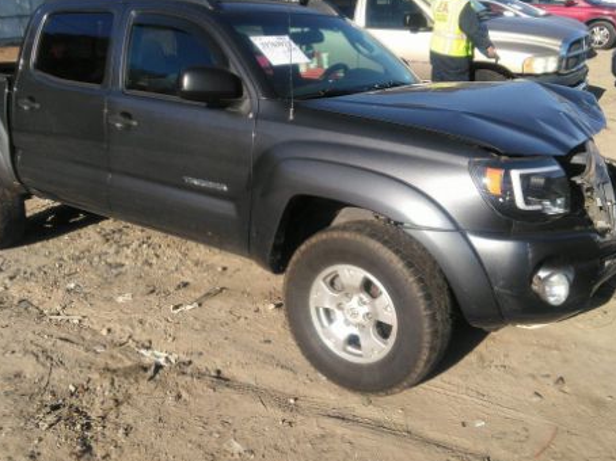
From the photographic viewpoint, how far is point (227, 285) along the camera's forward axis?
4348mm

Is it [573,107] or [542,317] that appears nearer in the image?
[542,317]

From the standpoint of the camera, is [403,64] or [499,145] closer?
[499,145]

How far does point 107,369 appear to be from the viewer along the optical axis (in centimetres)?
338

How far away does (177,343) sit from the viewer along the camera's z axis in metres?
3.63

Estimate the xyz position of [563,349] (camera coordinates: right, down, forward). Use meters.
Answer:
(1.35, 0.63, 3.57)

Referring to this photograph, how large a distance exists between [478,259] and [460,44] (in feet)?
15.8

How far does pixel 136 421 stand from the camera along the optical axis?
2.98 meters

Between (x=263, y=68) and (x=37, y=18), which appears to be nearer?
(x=263, y=68)

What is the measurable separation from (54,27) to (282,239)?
2.21 m

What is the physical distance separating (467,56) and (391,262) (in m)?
4.86

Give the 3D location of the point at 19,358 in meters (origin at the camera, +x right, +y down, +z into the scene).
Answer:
(-1.55, 0.69, 3.47)

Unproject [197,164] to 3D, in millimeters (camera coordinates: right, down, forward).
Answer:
(-591, -352, 3447)

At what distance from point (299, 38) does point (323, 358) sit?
1828 mm

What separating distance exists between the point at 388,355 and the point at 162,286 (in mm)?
1873

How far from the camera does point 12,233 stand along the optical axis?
4.73 m

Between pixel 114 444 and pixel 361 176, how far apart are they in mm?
1580

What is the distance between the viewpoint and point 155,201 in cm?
369

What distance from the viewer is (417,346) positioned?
9.46 feet

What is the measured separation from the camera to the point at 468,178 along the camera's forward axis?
8.95 ft

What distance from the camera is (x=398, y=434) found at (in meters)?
2.92

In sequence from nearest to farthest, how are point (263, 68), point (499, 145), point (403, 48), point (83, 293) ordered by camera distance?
point (499, 145) → point (263, 68) → point (83, 293) → point (403, 48)

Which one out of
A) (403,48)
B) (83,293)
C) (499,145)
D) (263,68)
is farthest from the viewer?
(403,48)
